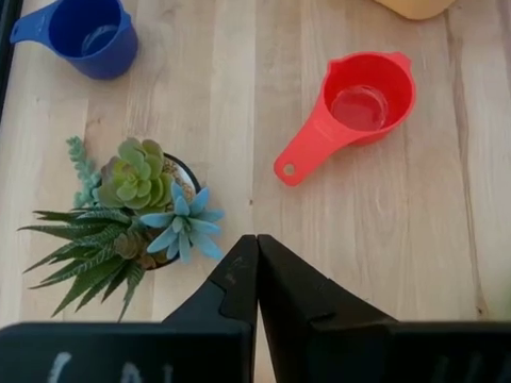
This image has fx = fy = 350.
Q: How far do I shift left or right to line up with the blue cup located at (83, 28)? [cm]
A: Should be 17.4 centimeters to the left.
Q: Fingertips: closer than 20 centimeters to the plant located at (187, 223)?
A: yes
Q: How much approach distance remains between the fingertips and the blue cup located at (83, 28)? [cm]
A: About 33.0 centimeters along the axis.
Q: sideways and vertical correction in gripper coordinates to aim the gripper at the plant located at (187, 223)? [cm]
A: The gripper should go 4.0 centimeters to the left and 5.1 centimeters down.
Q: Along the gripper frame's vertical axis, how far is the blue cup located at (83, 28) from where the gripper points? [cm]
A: I'd say 10.1 centimeters up.
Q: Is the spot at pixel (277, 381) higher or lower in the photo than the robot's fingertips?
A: The spot at pixel (277, 381) is lower in the photo.
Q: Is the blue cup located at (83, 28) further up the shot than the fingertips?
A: Yes.
